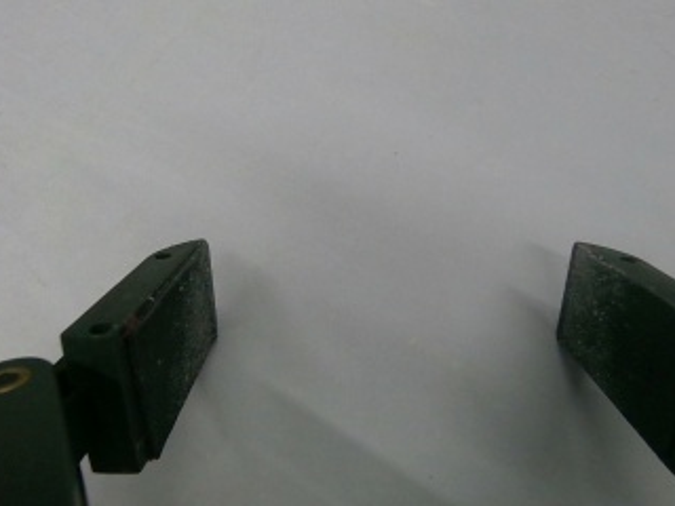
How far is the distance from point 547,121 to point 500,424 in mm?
87

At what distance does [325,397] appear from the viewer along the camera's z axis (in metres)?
0.100

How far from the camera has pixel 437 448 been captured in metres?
0.096

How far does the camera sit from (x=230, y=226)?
11.7cm

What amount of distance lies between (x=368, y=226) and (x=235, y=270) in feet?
0.114

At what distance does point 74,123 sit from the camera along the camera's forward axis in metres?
0.131

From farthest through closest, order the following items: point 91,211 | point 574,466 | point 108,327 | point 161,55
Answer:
point 161,55
point 91,211
point 574,466
point 108,327

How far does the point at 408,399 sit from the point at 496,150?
7.3cm

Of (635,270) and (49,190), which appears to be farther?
(49,190)

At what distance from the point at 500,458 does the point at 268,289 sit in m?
0.063

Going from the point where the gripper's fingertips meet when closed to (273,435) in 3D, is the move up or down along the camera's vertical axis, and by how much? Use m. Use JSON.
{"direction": "down", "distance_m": 0.032}

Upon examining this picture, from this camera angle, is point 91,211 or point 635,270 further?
point 91,211

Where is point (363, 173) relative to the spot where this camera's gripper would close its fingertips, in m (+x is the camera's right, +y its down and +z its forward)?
(-0.005, -0.028, 0.012)

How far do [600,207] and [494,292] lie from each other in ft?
0.129

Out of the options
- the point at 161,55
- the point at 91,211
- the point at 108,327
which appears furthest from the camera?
the point at 161,55

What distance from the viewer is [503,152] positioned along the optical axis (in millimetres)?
127

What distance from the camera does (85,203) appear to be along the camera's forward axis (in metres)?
0.119

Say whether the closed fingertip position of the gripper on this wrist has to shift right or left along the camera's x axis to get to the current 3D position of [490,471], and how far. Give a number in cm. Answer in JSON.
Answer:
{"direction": "right", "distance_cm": 2.0}

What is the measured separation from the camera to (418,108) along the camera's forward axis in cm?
13.3

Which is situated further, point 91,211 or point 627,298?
point 91,211

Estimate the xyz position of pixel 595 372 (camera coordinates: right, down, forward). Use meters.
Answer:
(0.047, 0.022, 0.081)

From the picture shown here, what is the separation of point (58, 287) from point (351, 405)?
0.074 metres

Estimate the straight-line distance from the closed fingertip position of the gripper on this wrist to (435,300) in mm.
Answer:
13

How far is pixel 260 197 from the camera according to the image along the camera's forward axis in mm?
121

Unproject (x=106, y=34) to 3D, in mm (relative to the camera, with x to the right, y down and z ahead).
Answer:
(-73, -69, 146)

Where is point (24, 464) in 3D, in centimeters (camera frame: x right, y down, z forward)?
(-3.0, 2.1, 4.5)

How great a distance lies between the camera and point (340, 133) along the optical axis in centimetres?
12.9
